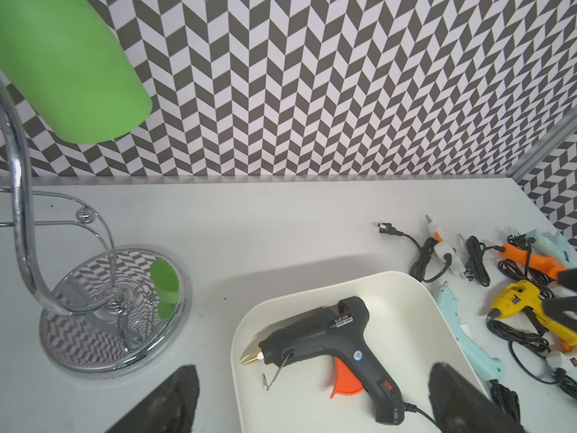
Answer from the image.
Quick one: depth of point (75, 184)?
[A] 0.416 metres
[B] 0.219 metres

A

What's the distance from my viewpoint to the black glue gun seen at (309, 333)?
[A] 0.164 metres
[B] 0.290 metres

B

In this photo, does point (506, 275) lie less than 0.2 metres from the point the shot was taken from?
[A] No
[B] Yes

A

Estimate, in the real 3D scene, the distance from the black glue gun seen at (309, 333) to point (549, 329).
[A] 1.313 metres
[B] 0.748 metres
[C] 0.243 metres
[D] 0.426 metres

D

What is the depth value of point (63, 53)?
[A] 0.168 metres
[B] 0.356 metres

A

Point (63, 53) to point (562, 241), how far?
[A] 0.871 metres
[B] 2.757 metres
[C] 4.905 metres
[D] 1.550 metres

A

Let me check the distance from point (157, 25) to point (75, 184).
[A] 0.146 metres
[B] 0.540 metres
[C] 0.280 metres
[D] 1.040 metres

C

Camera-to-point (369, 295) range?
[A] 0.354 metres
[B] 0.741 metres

A

